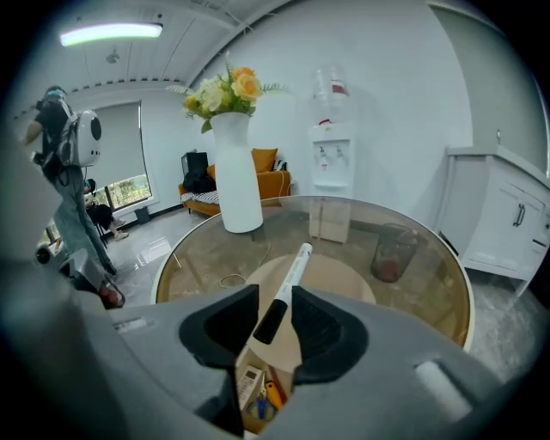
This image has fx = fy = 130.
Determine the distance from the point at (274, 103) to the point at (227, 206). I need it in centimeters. 146.4
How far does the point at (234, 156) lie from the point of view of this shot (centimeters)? 22.5
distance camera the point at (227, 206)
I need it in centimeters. 26.4
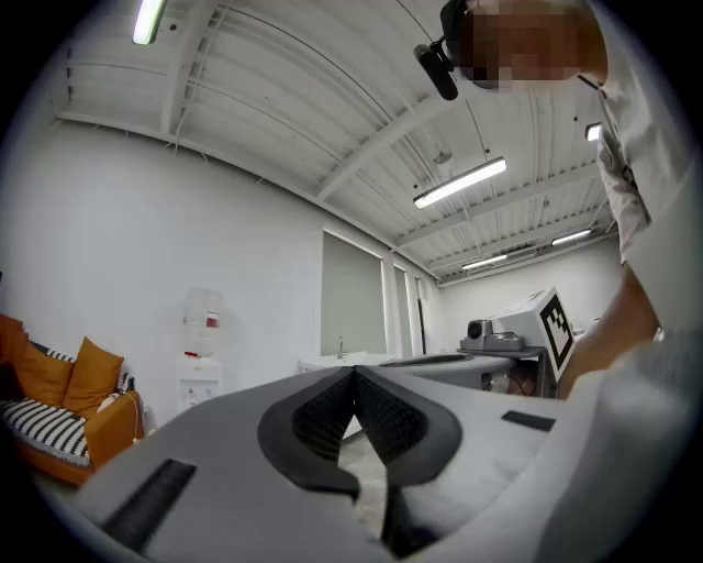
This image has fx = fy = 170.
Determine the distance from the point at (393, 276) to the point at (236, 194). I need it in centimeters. 288.4
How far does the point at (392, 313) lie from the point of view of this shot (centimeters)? 297.3
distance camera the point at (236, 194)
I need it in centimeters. 142.9
